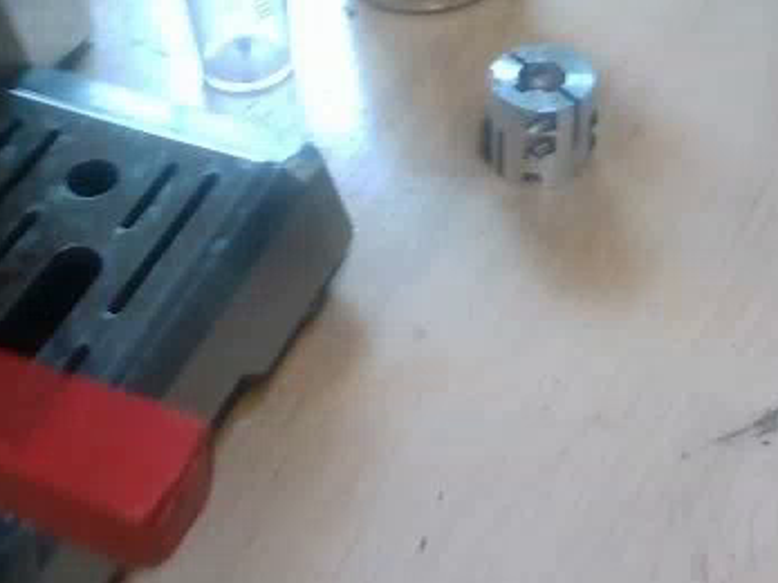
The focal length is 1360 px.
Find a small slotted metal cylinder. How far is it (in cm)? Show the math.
Pixel: (539, 115)
Opposite edges: (534, 182), (548, 46)
Span in pixels = √((548 - 534)² + (182 - 46)²) = 137 px
Actual span ≈ 5.2 cm
Distance from the camera = focal length · actual span / span in pixels = 1360 · 5.2 / 137 = 51.6 cm
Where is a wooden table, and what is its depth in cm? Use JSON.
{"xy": [669, 384], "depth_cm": 45.9}
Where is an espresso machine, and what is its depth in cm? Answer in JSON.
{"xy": [108, 250], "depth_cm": 43.5}
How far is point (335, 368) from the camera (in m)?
0.471
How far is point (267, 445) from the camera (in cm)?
45.1
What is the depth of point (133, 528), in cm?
20.6
